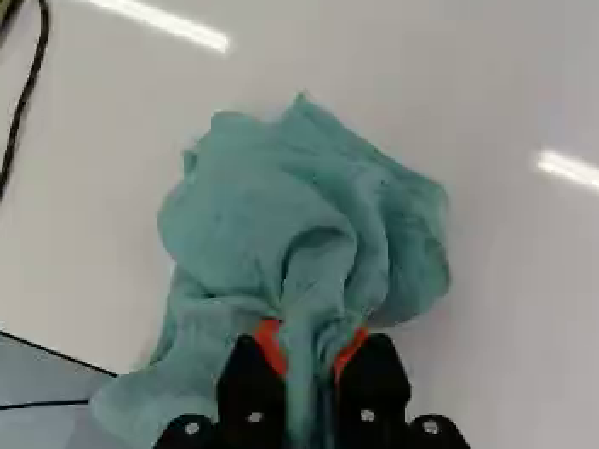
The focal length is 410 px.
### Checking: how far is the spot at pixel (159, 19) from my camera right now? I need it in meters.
About 0.275 m from the camera.

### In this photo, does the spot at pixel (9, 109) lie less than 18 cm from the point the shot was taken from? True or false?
false

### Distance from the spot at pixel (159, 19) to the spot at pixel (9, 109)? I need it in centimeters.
Somewhere around 11.4 cm.

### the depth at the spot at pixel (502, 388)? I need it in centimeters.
The depth is 23.6 cm.

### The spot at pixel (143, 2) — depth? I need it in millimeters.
I'd say 277 mm.

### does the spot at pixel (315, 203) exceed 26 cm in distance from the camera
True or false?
false

